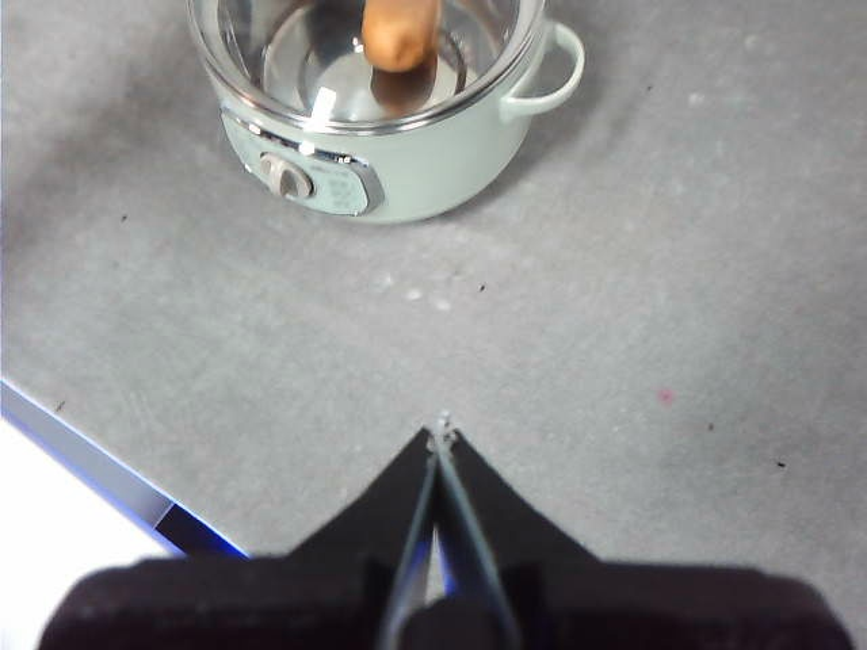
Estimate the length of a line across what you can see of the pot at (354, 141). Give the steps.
Physical size ≈ 21.3 cm
Opposite edges: (221, 111), (545, 111)
Size in the image = 545 - 221 = 324 px
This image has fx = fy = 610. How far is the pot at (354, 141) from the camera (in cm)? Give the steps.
Depth = focal length · physical size / size in the image = 610 · 21.3 / 324 = 40.1 cm
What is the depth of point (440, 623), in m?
0.075
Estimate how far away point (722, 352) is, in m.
0.457
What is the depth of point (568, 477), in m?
0.433
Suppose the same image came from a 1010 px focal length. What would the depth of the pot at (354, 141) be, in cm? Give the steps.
Depth = focal length · physical size / size in the image = 1010 · 21.3 / 324 = 66.4 cm
